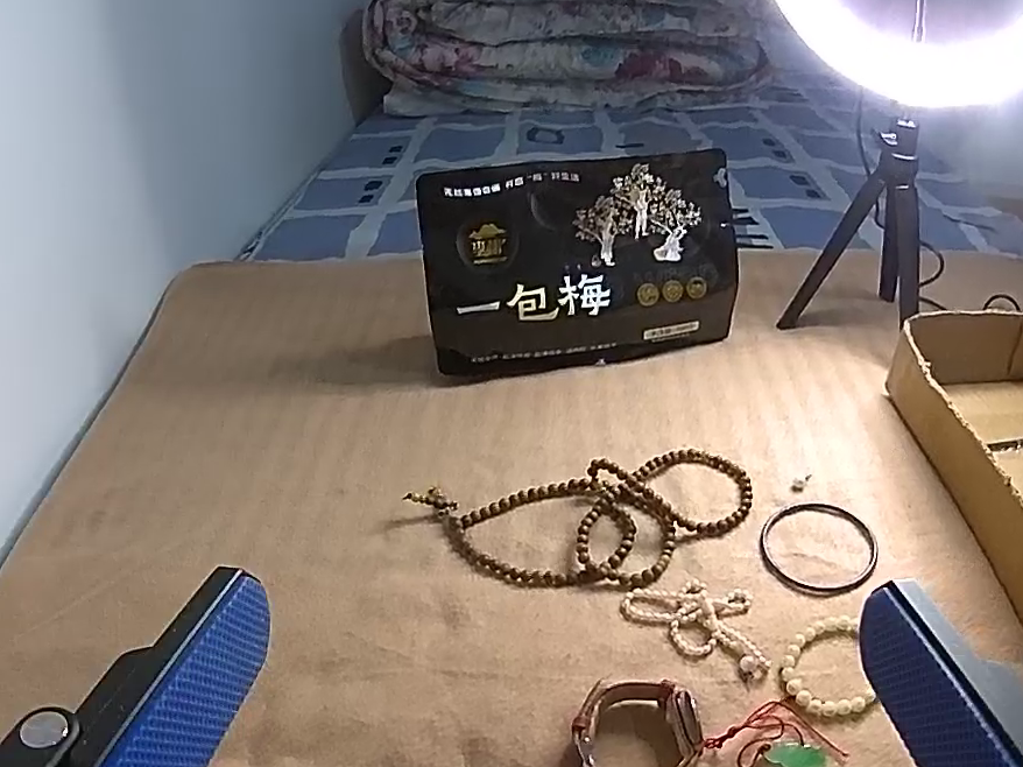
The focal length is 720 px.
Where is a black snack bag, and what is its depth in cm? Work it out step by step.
Pixel: (551, 262)
Edges: (425, 277), (734, 240)
Size in the image = sqrt((734 - 425)^2 + (277 - 240)^2) = 311 px
Actual size: about 23.8 cm
Distance from the camera = focal length * actual size / size in the image = 720 * 23.8 / 311 = 55.1 cm
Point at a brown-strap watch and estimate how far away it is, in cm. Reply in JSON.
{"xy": [681, 710], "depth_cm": 30.1}
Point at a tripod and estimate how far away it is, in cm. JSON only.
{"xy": [894, 178], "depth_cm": 50.4}
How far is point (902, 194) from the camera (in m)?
0.50
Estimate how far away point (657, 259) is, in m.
0.54
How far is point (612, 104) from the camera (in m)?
1.22
